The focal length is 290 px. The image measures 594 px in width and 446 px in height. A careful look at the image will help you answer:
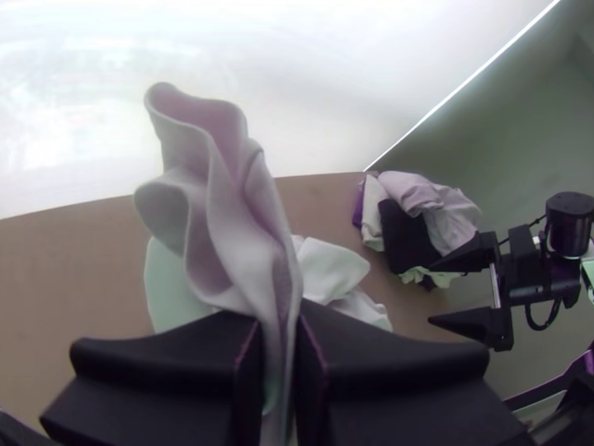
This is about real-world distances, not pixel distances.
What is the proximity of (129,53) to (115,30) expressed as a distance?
0.047 m

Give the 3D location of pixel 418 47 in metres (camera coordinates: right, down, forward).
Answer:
(0.309, -0.433, 0.562)

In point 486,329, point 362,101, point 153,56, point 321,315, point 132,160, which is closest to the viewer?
point 321,315

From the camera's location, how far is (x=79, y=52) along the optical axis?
0.816 feet

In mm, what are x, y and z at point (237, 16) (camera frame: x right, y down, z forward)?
(-82, -307, 333)

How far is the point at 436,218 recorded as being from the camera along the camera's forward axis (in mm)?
537

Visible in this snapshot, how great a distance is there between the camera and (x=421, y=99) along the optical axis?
81.7cm

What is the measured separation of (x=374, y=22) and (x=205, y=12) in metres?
0.318

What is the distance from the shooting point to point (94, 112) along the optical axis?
347mm

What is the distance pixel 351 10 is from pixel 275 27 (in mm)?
141

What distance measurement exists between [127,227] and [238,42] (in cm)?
32.8

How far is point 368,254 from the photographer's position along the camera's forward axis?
58.0cm

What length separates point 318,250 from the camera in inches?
15.46

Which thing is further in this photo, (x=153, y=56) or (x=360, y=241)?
(x=360, y=241)

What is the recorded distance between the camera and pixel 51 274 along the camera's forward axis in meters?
0.230

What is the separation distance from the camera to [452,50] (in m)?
0.619

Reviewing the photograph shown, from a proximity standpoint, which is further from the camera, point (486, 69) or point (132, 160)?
point (486, 69)

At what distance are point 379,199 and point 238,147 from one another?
50.3cm

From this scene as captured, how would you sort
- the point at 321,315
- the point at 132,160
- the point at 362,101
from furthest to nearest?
the point at 362,101 > the point at 132,160 > the point at 321,315

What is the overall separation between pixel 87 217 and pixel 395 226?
524 millimetres

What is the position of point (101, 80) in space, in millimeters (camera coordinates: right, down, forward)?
(-286, -216, 310)

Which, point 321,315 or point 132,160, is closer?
point 321,315

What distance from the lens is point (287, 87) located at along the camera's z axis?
20.95 inches
